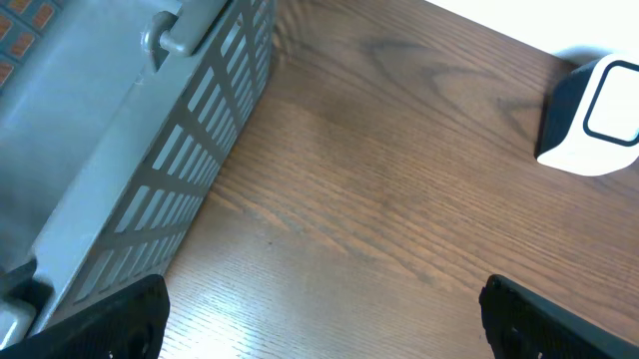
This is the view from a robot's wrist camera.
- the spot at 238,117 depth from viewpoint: 32 cm.
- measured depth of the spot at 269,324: 36 cm.
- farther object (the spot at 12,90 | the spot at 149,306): The spot at 12,90.
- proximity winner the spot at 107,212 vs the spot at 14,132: The spot at 107,212.
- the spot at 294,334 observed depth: 36 cm.
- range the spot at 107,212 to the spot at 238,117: 19 cm.
